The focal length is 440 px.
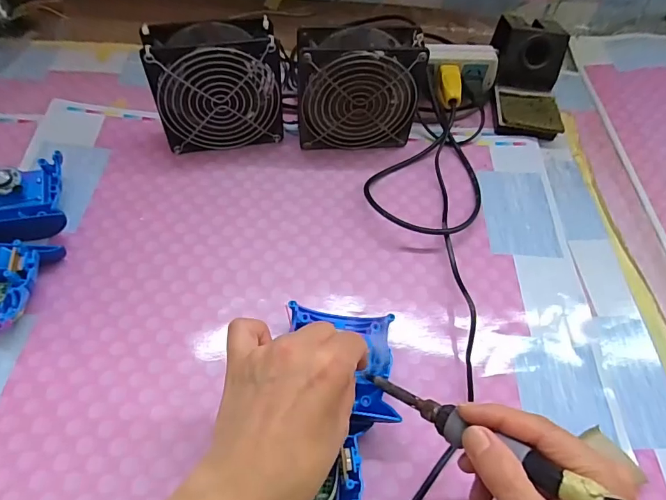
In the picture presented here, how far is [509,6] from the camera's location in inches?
24.11

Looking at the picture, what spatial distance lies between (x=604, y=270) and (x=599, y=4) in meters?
0.417

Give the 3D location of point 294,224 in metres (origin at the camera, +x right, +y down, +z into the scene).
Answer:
(-0.037, -0.025, 0.432)

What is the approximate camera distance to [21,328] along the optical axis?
35.3 cm

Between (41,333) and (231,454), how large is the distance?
0.228 metres

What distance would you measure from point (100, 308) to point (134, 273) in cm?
3.9

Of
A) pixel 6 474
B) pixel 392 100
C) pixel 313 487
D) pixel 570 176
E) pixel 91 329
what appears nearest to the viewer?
pixel 313 487

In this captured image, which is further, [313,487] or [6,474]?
[6,474]

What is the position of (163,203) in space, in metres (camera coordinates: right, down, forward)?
(-0.166, -0.045, 0.436)

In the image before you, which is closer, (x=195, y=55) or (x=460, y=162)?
(x=195, y=55)

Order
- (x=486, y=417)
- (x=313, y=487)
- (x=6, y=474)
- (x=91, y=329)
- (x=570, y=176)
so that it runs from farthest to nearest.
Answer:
(x=570, y=176)
(x=91, y=329)
(x=6, y=474)
(x=486, y=417)
(x=313, y=487)

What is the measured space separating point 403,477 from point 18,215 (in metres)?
0.375

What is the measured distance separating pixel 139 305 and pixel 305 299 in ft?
0.459

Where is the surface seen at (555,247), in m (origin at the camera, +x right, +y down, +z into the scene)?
(0.214, -0.002, 0.429)

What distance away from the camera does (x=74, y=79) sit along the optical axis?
1.739 ft

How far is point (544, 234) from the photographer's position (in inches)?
17.22

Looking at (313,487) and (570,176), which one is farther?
(570,176)

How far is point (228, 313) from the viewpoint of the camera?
1.229 feet

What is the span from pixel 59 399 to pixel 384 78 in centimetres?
38.0

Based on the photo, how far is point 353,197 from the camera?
449 mm

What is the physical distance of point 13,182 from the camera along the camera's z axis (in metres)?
0.387

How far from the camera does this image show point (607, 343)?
1.236 feet

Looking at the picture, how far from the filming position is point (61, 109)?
1.596 feet
